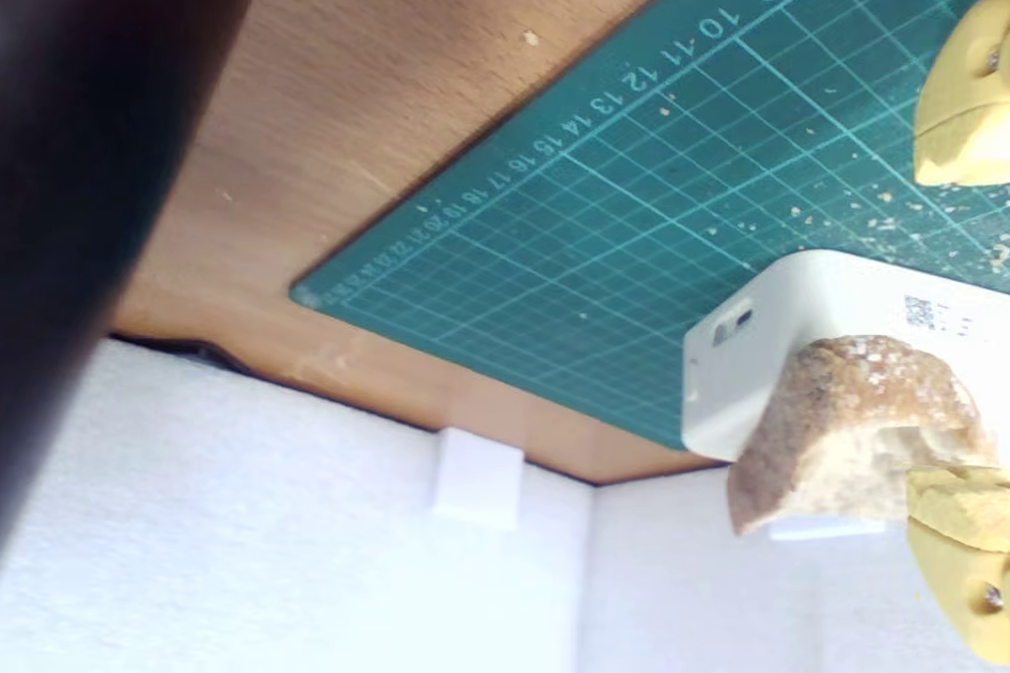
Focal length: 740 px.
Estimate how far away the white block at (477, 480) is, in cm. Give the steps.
Real span ≈ 6.4 cm
Endpoints: (473, 522), (482, 437)
Span in pixels = √((482 − 473)² + (522 − 437)²) = 85 px
Depth = focal length × real span / span in pixels = 740 × 6.4 / 85 = 55.7 cm
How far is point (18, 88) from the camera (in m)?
0.098
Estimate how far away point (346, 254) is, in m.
0.352
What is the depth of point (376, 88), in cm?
25.4
